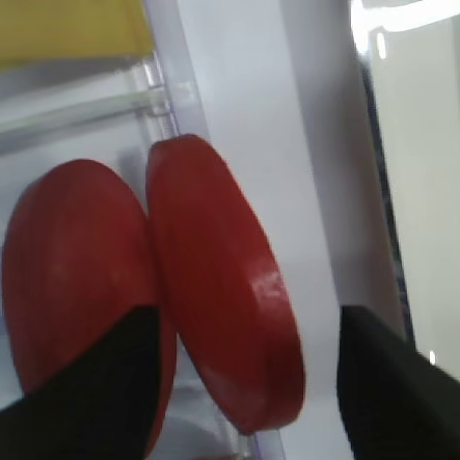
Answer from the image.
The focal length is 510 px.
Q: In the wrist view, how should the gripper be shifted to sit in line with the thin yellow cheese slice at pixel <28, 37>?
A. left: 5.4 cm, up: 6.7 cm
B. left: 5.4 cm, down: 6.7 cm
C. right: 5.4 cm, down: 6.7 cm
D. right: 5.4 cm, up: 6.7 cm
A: A
